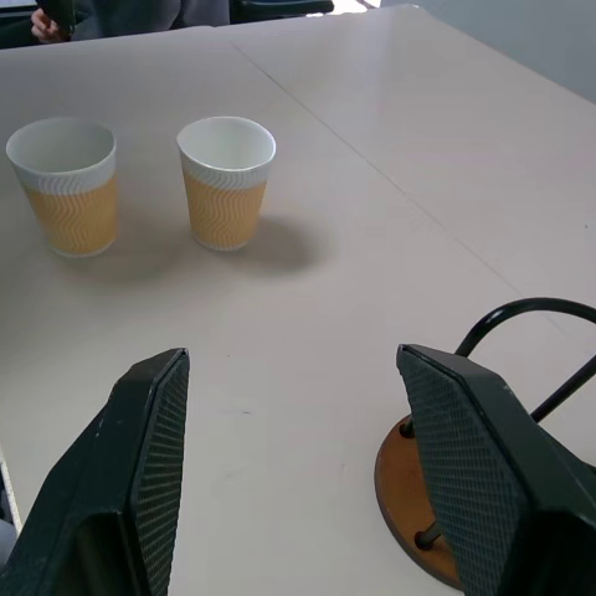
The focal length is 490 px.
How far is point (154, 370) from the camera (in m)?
0.087
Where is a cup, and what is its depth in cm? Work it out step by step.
Location: (61, 155)
Endpoints: (61, 118), (61, 253)
Apparent size = 253 - 118 = 135 px
Real size ~ 10.0 cm
Depth = focal length * real size / apparent size = 490 * 10.0 / 135 = 36.3 cm
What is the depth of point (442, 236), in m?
0.436
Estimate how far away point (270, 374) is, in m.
0.323
